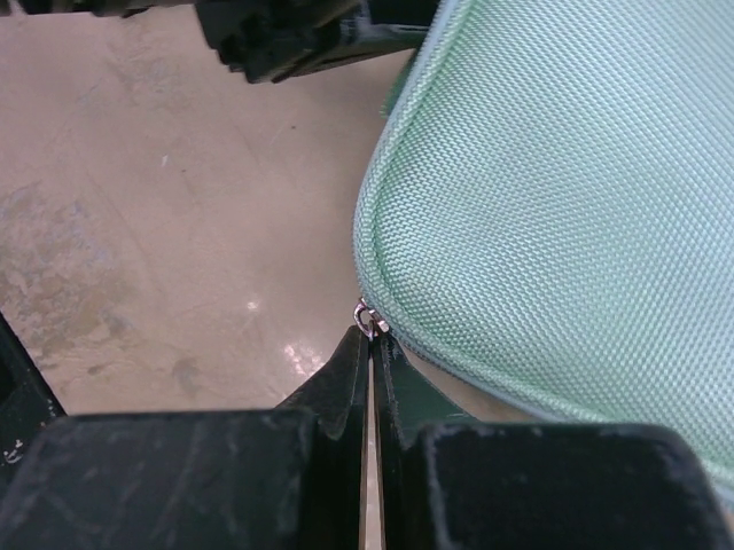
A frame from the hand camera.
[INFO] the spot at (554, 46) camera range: 4.7 in
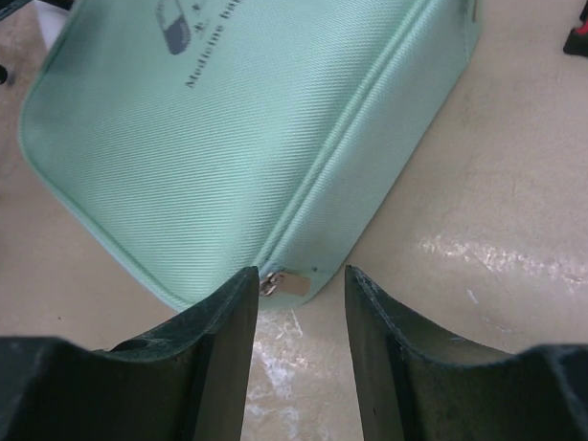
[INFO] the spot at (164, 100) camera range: 8.0 in
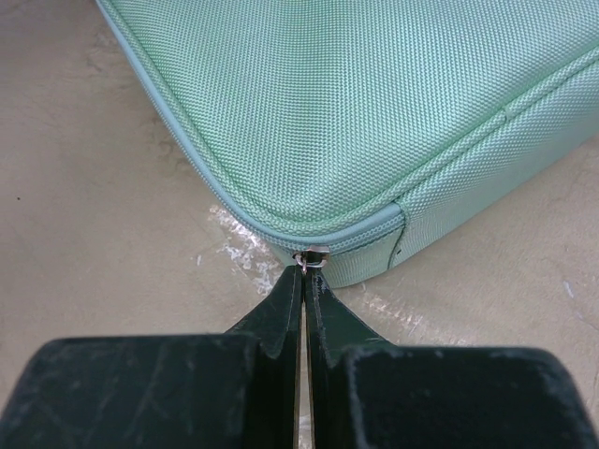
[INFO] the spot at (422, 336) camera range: 8.0 in
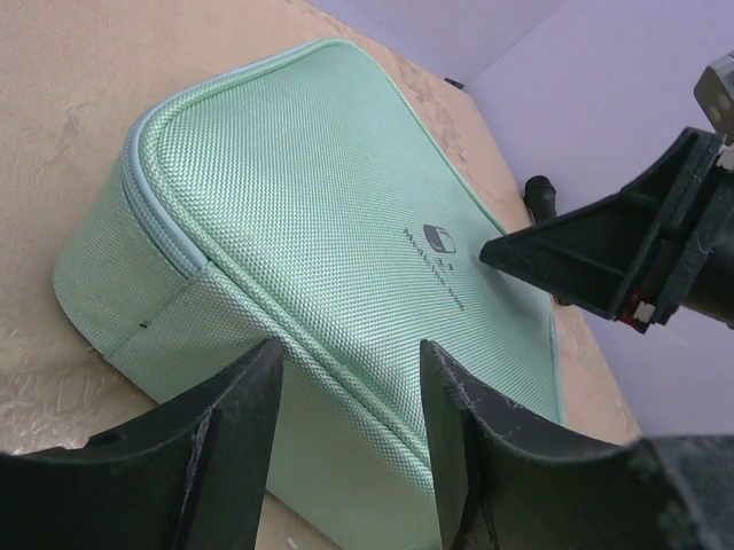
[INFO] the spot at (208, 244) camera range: 5.4 in
